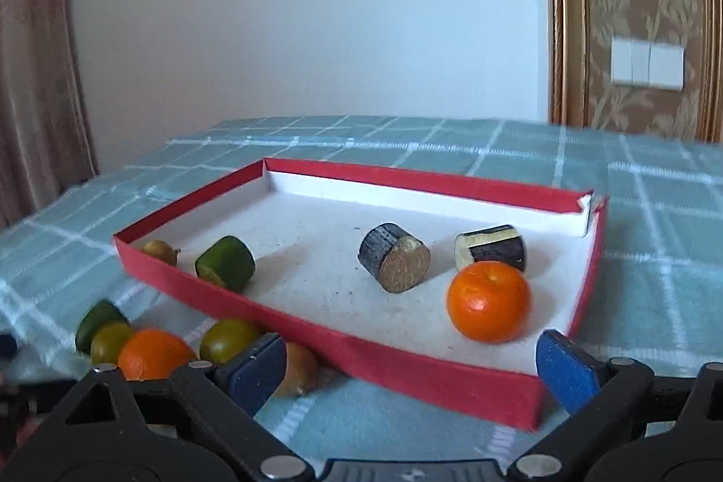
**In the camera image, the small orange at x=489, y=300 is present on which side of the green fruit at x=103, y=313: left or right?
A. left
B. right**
B

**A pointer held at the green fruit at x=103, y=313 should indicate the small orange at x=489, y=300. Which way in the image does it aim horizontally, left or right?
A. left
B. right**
B

